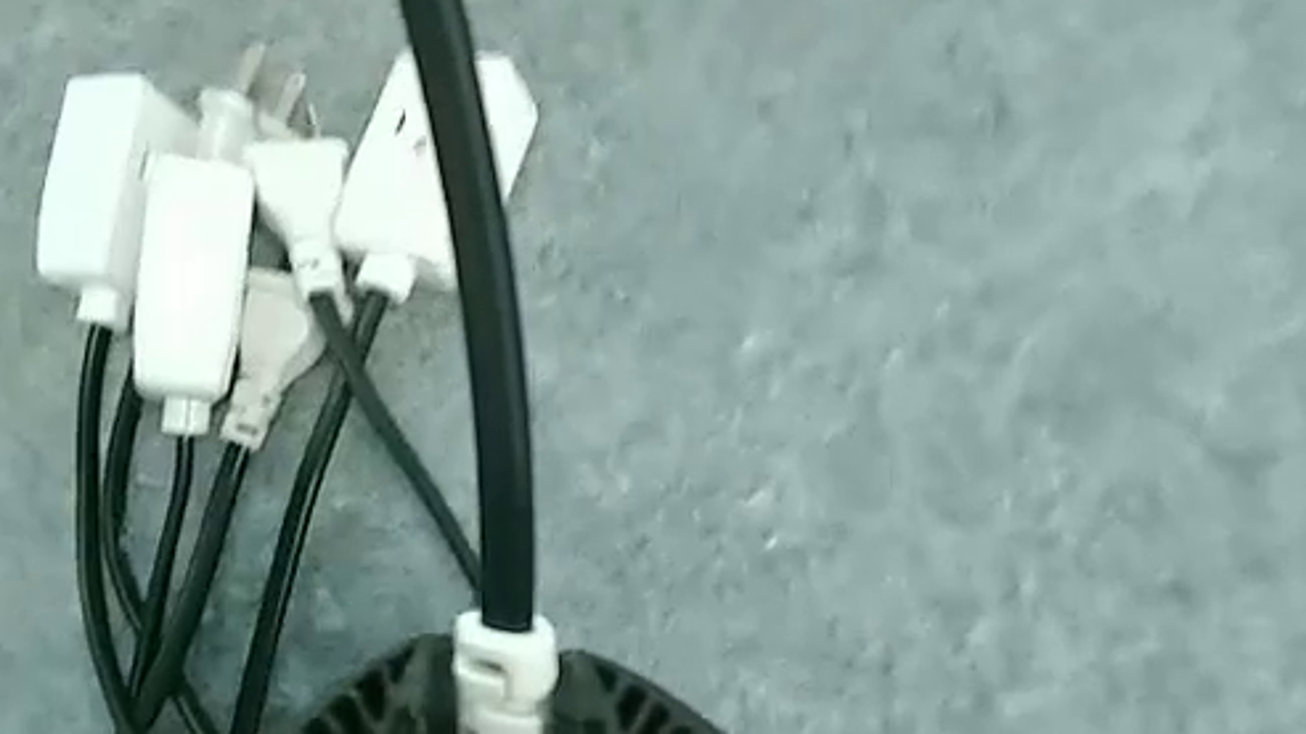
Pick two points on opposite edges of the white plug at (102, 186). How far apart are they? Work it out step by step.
Physical size ≈ 4.9 cm
Edges: (66, 287), (142, 78)
Size in the image = √((142 − 66)² + (287 − 78)²) = 222 px
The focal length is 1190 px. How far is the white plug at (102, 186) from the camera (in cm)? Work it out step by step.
Distance from the camera = focal length × physical size ÷ size in the image = 1190 × 4.9 ÷ 222 = 26.3 cm
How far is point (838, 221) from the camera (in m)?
0.24
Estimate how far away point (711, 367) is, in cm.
23.3
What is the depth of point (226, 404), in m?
0.26
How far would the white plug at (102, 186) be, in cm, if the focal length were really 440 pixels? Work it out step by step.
Distance from the camera = focal length × physical size ÷ size in the image = 440 × 4.9 ÷ 222 = 9.7 cm
